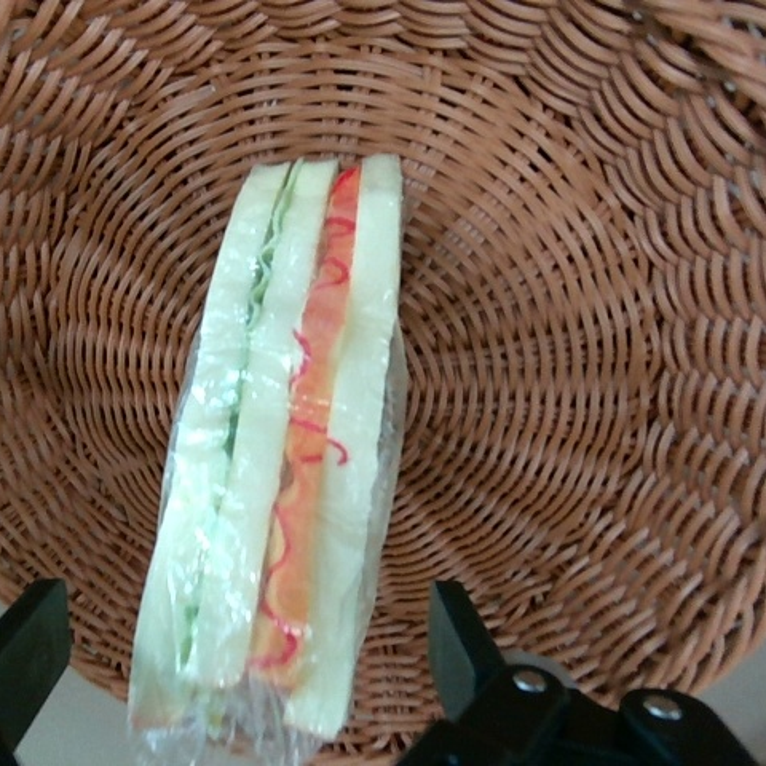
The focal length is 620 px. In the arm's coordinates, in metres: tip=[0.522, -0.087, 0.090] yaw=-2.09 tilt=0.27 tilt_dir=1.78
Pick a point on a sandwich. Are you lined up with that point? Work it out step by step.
Sandwich: pixel (281, 481)
Where the gripper would land: (253, 589)
Offset right in the image: about 0.011 m
Offset up in the image: about 0.039 m
Image right, in the arm's axes = (cos(yaw), sin(yaw)) = (cos(-2.09), sin(-2.09)) = (-0.496, -0.868)
Image up, in the arm's axes = (-sin(yaw), cos(yaw)) = (0.868, -0.496)
Move = offset right * image right + offset up * image up = 0.011 * (-0.496, -0.868) + 0.039 * (0.868, -0.496) = (0.028, -0.029) m
Target = tip + move = (0.522, -0.087) + (0.028, -0.029) = (0.550, -0.116) m
Distance to move = sqrt(0.028^2 + (-0.029)^2) = 0.040 m
Lined up (within 0.02 m)? 0.040 >= 0.02, so no
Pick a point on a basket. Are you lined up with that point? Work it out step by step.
Basket: pixel (615, 401)
Where the gripper would land: (253, 589)
Offset right in the image: about 0.104 m
Offset up in the image: about 0.031 m
Image right, in the arm's axes = (cos(yaw), sin(yaw)) = (cos(-2.09), sin(-2.09)) = (-0.496, -0.868)
Image up, in the arm's axes = (-sin(yaw), cos(yaw)) = (0.868, -0.496)
Move = offset right * image right + offset up * image up = 0.104 * (-0.496, -0.868) + 0.031 * (0.868, -0.496) = (-0.025, -0.106) m
Target = tip + move = (0.522, -0.087) + (-0.025, -0.106) = (0.497, -0.193) m
Distance to move = sqrt((-0.025)^2 + (-0.106)^2) = 0.109 m
Lined up (within 0.02 m)? 0.109 >= 0.02, so no
